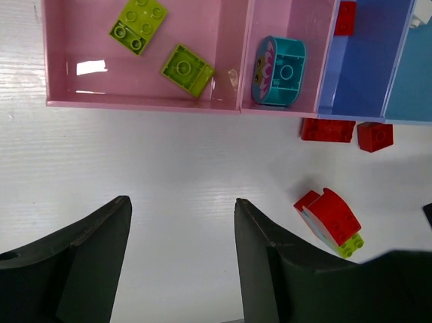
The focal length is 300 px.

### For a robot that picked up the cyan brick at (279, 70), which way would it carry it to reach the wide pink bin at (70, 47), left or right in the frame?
Left.

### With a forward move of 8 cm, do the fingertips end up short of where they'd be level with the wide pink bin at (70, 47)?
Yes.

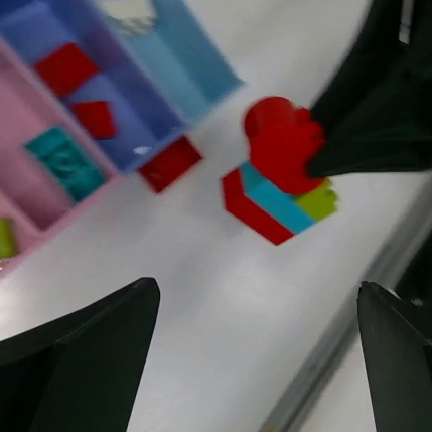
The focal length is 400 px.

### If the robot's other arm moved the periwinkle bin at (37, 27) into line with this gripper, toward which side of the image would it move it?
Right.

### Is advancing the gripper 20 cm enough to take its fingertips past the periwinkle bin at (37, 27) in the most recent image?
No.

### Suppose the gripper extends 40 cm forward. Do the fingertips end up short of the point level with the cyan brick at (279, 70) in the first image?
No.

